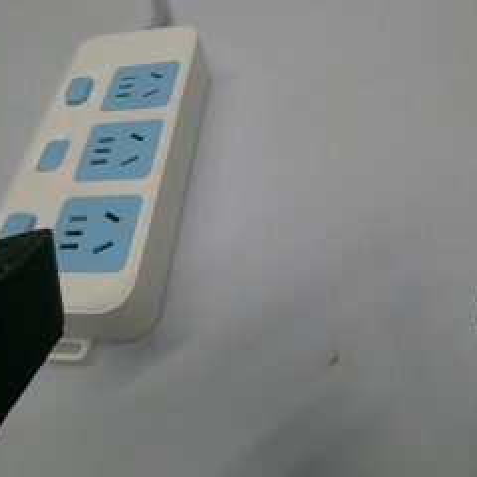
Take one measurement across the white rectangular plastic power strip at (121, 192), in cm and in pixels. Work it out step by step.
True span: about 7.3 cm
Opposite edges: (19, 172), (180, 205)
Span in pixels = sqrt((180 - 19)^2 + (205 - 172)^2) = 164 px
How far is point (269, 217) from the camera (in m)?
0.190
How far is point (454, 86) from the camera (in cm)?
21.1
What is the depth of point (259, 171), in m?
0.204
